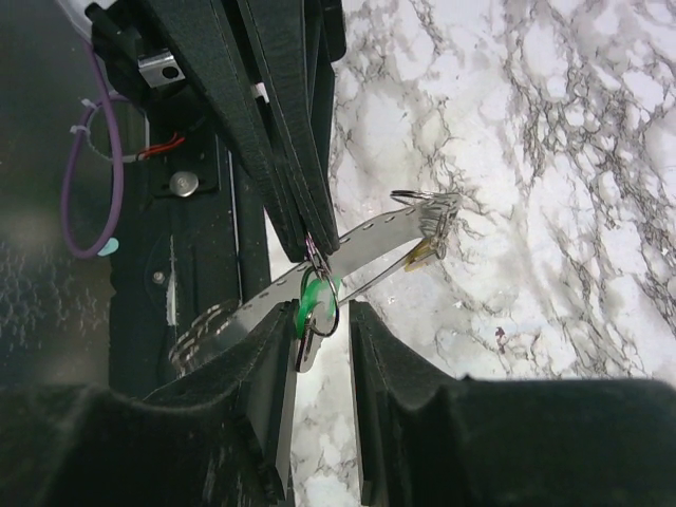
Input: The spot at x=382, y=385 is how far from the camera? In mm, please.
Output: Maybe 73 millimeters.
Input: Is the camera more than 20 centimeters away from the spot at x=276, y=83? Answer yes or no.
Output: no
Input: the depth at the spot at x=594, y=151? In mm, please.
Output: About 452 millimeters.
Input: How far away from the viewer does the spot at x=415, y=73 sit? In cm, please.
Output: Estimated at 48.3 centimeters.
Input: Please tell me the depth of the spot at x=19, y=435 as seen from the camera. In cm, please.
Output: 3.1 centimeters.
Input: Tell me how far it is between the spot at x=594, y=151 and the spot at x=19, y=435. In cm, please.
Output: Close to 53.5 centimeters.
